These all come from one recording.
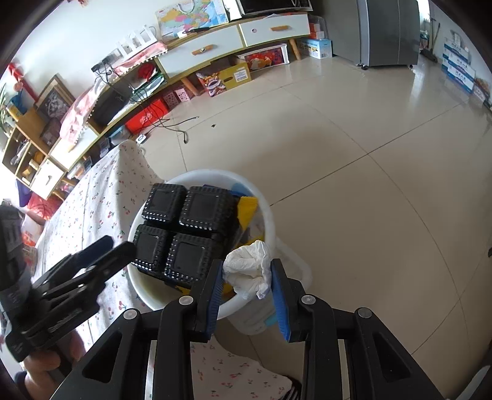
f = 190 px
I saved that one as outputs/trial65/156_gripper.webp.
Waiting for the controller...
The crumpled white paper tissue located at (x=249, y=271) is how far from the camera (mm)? 112 mm
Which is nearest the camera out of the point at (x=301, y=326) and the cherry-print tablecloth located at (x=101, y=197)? The point at (x=301, y=326)
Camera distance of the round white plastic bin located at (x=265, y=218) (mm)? 194 mm
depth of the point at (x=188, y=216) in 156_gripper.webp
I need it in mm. 186 mm
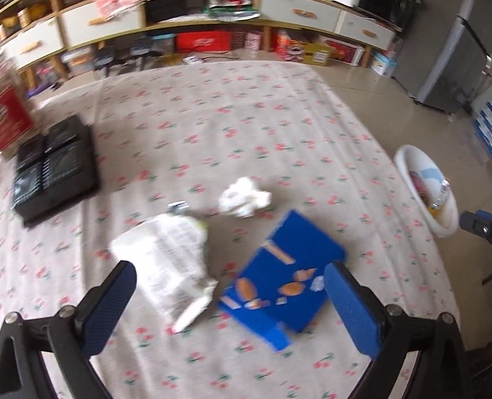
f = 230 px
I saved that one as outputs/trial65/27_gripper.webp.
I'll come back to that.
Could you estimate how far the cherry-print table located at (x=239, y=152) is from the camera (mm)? 246 mm
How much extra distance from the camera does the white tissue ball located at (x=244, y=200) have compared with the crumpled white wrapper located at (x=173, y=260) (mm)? 41 mm
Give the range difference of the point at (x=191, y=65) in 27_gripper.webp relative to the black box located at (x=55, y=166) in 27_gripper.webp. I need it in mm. 165 mm
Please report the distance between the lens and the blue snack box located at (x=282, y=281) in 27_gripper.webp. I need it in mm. 165 mm
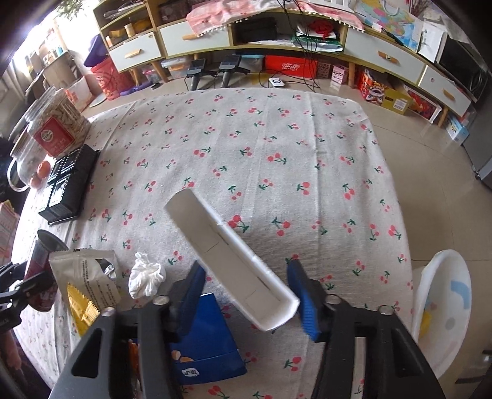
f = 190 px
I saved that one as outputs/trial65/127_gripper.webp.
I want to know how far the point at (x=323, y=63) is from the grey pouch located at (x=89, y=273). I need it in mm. 1192 mm
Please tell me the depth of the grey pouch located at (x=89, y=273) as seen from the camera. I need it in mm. 108 mm
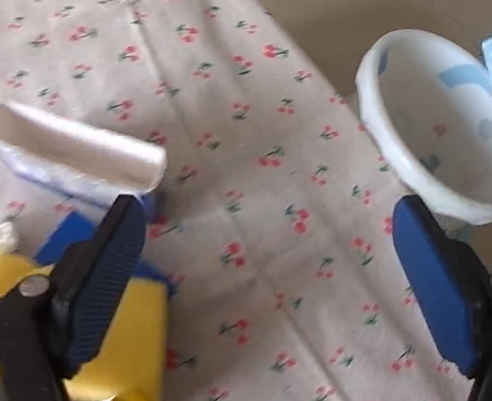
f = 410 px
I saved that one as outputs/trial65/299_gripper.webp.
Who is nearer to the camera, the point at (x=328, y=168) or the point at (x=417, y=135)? The point at (x=328, y=168)
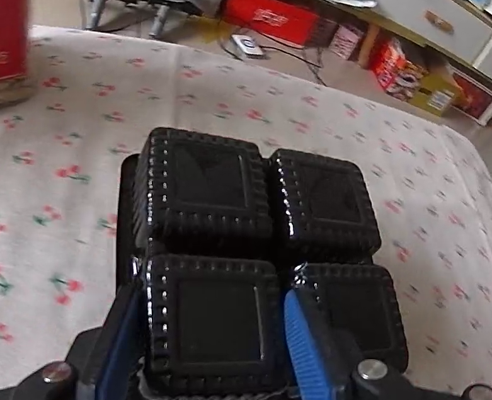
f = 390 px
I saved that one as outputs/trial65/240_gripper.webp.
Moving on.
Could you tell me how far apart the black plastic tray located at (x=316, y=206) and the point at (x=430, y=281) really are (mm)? 165 mm
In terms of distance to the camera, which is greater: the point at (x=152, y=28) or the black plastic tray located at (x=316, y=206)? The point at (x=152, y=28)
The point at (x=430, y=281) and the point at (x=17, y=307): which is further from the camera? The point at (x=430, y=281)
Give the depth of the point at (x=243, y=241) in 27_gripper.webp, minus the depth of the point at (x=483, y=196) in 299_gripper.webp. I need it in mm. -157 mm
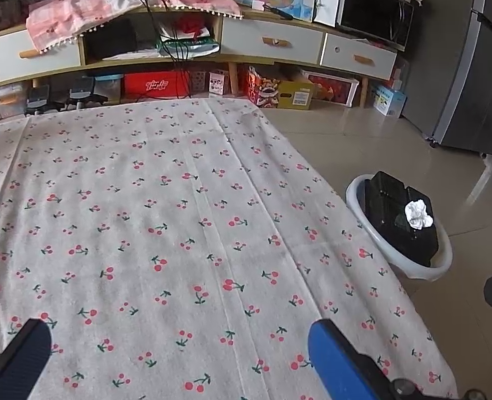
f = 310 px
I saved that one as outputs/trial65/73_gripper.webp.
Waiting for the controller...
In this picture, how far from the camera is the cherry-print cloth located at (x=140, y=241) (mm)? 267 mm
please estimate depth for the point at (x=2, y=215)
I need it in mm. 251 mm
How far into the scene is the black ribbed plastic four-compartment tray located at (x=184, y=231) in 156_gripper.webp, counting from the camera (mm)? 194 mm
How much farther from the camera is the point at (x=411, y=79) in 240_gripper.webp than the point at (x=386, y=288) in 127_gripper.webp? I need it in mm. 994 mm
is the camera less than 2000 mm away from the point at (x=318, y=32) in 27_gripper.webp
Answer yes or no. Yes
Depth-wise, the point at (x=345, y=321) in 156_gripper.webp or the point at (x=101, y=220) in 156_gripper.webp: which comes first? The point at (x=345, y=321) in 156_gripper.webp
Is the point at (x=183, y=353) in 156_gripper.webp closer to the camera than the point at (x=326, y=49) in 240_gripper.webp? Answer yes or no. Yes
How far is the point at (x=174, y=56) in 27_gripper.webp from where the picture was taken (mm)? 917 mm
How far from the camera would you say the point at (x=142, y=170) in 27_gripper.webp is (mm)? 217 mm
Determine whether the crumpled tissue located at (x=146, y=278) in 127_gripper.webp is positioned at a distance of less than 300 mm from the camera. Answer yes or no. Yes
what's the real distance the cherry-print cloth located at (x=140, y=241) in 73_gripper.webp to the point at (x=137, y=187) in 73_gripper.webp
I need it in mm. 78 mm
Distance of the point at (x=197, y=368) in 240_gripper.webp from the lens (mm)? 100 mm
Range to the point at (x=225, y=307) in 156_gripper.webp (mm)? 161 mm
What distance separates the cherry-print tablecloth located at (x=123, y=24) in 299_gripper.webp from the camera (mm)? 268 mm
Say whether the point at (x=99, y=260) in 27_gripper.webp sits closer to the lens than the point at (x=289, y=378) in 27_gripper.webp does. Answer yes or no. No
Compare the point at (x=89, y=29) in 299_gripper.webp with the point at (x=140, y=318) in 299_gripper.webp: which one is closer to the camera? The point at (x=140, y=318) in 299_gripper.webp
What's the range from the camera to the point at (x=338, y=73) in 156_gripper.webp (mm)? 793 mm
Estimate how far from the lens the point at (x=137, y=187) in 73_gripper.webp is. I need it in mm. 320 mm
